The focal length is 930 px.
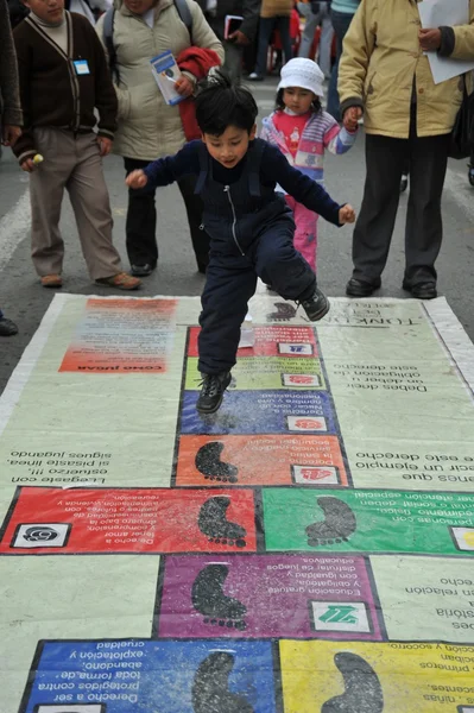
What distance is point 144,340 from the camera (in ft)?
13.1

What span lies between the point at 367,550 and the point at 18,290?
2752mm

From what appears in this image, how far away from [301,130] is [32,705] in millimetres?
2954

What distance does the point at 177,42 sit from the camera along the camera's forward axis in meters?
4.52

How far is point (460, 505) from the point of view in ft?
9.27

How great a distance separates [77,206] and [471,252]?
7.78 feet

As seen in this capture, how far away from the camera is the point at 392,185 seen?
4.54 meters

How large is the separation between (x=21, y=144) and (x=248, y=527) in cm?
242

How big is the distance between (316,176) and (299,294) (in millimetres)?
1322

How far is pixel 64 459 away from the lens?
3053mm

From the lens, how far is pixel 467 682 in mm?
2119

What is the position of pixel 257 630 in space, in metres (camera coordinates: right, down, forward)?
(0.05, 0.68, 2.28)

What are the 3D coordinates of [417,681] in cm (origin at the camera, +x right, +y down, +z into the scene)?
(41, 75, 212)

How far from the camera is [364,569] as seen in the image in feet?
8.29

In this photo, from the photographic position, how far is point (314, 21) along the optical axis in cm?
1012

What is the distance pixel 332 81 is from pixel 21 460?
630 centimetres

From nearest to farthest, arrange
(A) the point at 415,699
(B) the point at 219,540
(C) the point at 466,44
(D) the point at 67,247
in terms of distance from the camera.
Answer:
(A) the point at 415,699, (B) the point at 219,540, (C) the point at 466,44, (D) the point at 67,247

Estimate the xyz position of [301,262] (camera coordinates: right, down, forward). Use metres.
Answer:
(0.22, -0.32, 3.15)

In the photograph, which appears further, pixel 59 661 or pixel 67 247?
pixel 67 247

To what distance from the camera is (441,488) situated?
9.56ft

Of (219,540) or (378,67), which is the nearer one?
(219,540)

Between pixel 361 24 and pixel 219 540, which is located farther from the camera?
pixel 361 24

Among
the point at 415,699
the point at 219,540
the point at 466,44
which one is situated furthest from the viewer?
the point at 466,44
